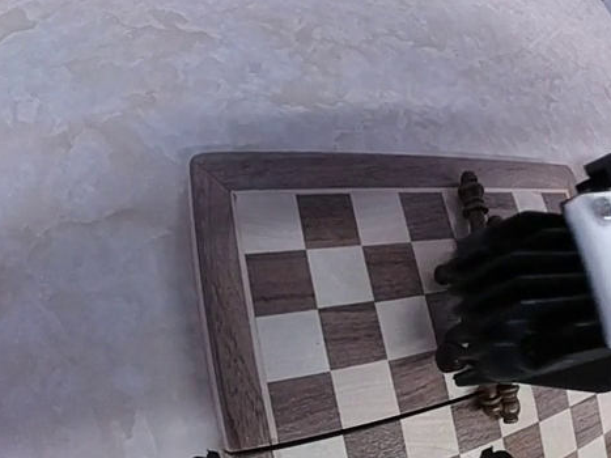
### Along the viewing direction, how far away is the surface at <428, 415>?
around 21.3 cm

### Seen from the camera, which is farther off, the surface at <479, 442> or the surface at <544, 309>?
the surface at <479, 442>

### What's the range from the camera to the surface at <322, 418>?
around 19.7 cm

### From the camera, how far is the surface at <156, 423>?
around 19.7 cm

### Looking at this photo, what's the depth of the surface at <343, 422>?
around 19.9 cm

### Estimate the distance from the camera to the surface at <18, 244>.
around 20.6 cm

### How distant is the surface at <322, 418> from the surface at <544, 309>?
around 13.8 cm

